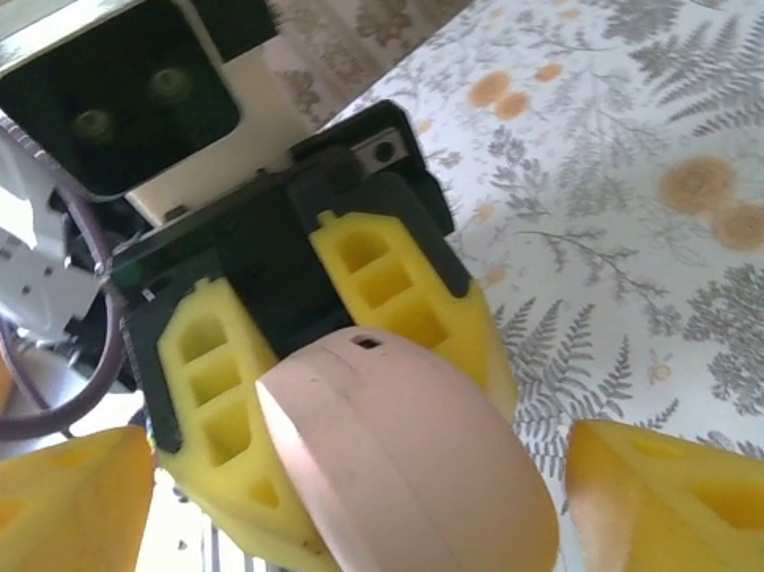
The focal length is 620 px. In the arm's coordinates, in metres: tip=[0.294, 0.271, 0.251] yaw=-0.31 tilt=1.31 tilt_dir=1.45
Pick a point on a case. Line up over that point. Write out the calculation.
Case: pixel (396, 470)
Going straight down, the gripper lands at: (360, 453)
Offset right in the picture ~ 0.013 m
Offset up in the picture ~ -0.011 m
Picture right, in the arm's axes = (cos(yaw), sin(yaw)) = (cos(-0.31), sin(-0.31)) = (0.952, -0.305)
Picture up, in the arm's axes = (-sin(yaw), cos(yaw)) = (0.305, 0.952)
Move = offset right * picture right + offset up * picture up = 0.013 * (0.952, -0.305) + (-0.011) * (0.305, 0.952) = (0.009, -0.014) m
Target = tip + move = (0.294, 0.271) + (0.009, -0.014) = (0.303, 0.257) m
Distance to move = sqrt(0.009**2 + (-0.014)**2) = 0.017 m
Lined up already (within 0.02 m)? 0.017 < 0.02, so yes
